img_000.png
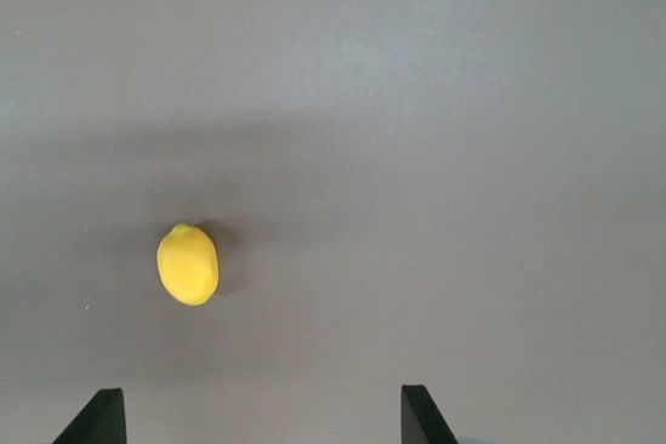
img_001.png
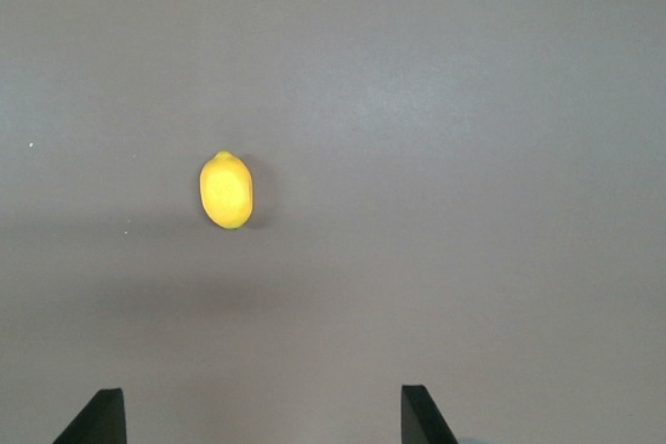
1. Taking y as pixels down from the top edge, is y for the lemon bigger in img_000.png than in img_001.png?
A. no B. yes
B
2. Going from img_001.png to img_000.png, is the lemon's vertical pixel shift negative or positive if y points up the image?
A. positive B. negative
B
